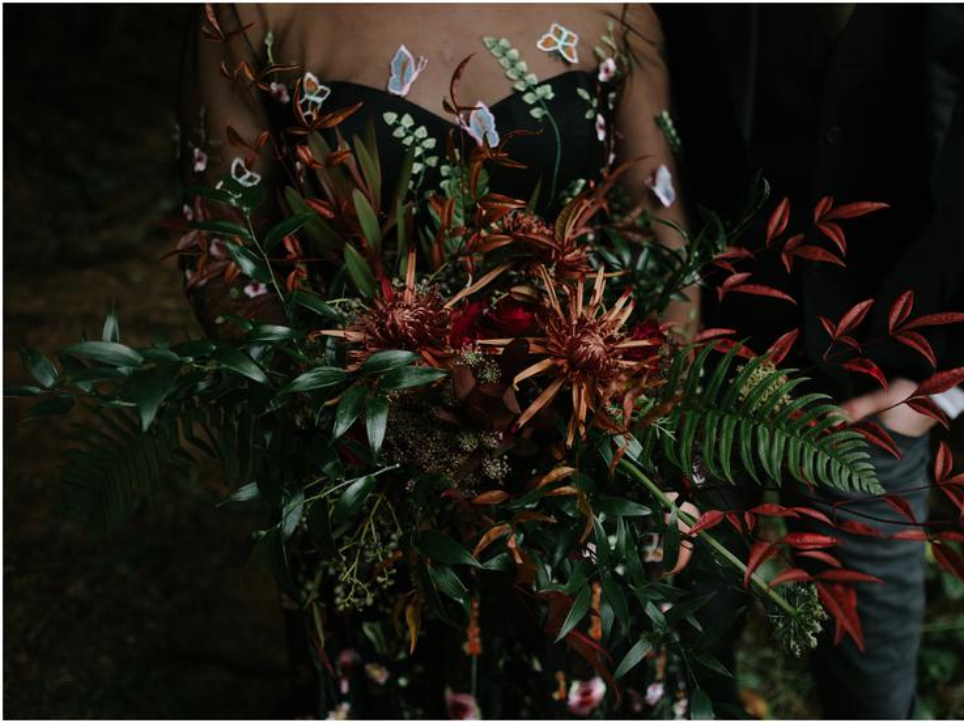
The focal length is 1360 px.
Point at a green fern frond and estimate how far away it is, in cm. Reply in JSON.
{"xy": [760, 426], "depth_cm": 90.1}
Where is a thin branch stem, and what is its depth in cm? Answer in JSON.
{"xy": [705, 535], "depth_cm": 90.9}
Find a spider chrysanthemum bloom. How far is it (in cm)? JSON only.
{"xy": [584, 351], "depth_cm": 88.4}
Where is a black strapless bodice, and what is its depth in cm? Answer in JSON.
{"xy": [540, 149], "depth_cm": 125.1}
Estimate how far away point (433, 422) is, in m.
0.944
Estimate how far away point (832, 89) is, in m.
1.371
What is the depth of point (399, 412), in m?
0.941
